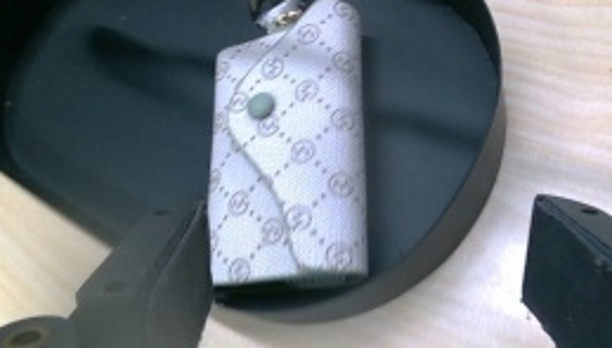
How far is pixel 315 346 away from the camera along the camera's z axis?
17.8cm

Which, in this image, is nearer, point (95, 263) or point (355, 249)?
point (355, 249)

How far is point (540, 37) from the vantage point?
18.9 centimetres

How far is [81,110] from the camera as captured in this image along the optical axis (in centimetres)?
28.0

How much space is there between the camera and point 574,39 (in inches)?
7.22

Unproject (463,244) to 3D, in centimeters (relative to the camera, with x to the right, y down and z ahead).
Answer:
(5.3, 2.4, 17.1)

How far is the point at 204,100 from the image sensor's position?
0.798ft

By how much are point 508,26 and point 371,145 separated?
6.9 centimetres

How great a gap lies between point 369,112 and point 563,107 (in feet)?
0.23

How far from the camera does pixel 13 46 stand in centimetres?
31.6

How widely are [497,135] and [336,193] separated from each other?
5.5cm

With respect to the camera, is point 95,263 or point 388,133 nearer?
point 388,133

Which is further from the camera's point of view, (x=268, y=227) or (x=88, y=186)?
(x=88, y=186)

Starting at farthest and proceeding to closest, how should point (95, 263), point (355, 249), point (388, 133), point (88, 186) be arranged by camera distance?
point (88, 186), point (95, 263), point (388, 133), point (355, 249)

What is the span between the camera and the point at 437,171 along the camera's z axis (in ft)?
0.59

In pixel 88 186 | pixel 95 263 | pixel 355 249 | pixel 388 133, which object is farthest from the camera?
pixel 88 186

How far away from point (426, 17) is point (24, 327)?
0.18 m

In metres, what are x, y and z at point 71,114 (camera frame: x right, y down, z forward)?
(-0.126, -0.032, 0.282)

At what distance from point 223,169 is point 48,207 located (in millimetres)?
121

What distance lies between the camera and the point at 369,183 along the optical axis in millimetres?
191

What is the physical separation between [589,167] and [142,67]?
0.21m

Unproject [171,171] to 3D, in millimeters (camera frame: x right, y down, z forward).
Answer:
(-61, -1, 235)

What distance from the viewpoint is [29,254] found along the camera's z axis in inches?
10.00
